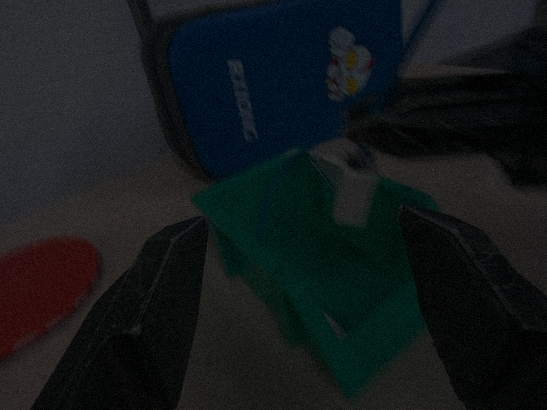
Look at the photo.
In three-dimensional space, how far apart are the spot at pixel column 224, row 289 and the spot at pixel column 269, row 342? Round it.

~7 cm

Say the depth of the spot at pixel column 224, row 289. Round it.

~28 cm

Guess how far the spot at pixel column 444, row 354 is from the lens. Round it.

~8 cm

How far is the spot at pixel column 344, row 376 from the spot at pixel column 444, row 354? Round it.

~9 cm

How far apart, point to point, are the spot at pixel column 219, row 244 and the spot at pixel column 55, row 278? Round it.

~19 cm

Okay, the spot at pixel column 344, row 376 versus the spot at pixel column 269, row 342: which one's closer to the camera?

the spot at pixel column 344, row 376

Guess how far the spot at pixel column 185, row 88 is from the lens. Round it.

~36 cm

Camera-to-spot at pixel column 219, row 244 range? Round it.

~27 cm

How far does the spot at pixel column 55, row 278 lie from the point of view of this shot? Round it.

~33 cm

